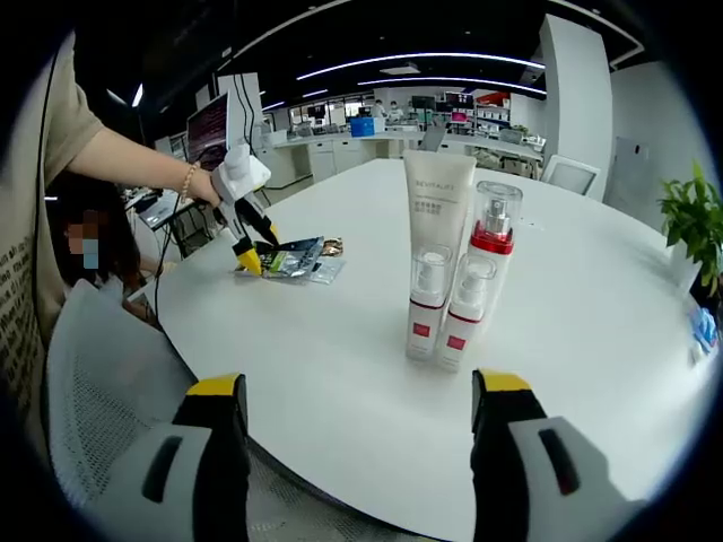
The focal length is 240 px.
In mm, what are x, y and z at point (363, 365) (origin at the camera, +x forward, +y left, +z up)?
(229, -4, -97)

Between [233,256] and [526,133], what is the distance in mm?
5062

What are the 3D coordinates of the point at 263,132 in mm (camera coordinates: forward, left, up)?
(3101, 1513, 2188)

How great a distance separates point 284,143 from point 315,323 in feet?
11.09

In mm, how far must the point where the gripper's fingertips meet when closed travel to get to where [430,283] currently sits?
74

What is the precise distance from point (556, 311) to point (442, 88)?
590.0cm

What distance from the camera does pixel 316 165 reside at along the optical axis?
2833mm

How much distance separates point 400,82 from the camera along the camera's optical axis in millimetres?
4304

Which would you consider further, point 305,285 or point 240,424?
point 305,285

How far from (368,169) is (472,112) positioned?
14.301 feet

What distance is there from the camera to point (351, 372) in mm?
224

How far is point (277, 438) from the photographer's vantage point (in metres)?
0.17

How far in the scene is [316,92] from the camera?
443.1cm

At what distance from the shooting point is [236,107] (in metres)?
2.86

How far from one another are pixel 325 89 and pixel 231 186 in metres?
5.91

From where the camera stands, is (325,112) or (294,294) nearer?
(294,294)

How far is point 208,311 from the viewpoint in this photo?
315 mm

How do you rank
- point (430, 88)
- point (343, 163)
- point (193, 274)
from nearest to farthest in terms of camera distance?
point (193, 274) < point (343, 163) < point (430, 88)

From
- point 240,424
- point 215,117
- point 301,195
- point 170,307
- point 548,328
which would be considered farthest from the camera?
point 301,195

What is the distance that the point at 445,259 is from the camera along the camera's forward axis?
0.17 m

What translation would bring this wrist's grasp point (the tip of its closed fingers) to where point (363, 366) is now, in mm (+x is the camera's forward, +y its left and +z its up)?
(100, 7, -42)

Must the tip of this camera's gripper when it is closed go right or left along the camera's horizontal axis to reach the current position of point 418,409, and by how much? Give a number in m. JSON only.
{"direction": "right", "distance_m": 0.042}

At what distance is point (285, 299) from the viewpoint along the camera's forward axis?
32.3cm

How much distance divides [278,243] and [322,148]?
8.775ft

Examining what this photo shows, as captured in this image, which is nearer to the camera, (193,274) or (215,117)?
(193,274)

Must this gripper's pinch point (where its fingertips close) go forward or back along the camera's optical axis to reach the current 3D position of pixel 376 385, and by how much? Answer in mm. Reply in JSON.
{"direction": "forward", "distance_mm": 81}

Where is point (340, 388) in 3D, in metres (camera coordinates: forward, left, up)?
(0.208, 0.018, -0.115)
